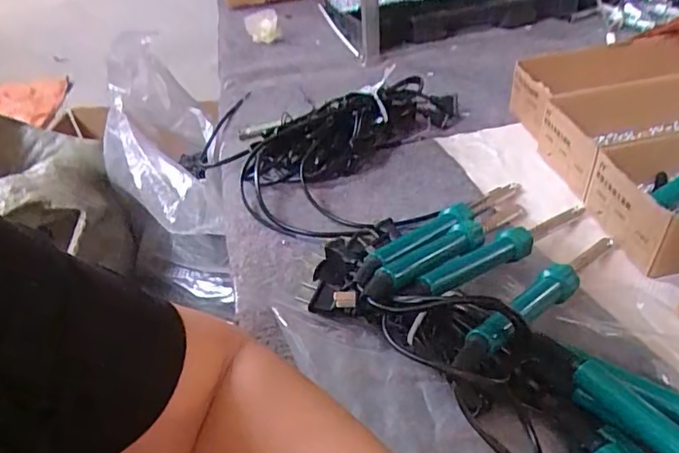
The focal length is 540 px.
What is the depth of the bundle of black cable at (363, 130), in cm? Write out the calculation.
Edges: (248, 180), (447, 95)
Physical size parallel to the image plane ~ 23.3 cm
Size in pixels = sqrt((447 - 248)**2 + (180 - 95)**2) = 216 px
Distance = focal length * physical size / size in pixels = 540 * 23.3 / 216 = 58.2 cm
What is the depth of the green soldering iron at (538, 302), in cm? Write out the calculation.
Edges: (455, 367), (610, 239)
Physical size parallel to the image plane ~ 12.8 cm
Size in pixels = sqrt((610 - 455)**2 + (367 - 239)**2) = 201 px
Distance = focal length * physical size / size in pixels = 540 * 12.8 / 201 = 34.4 cm
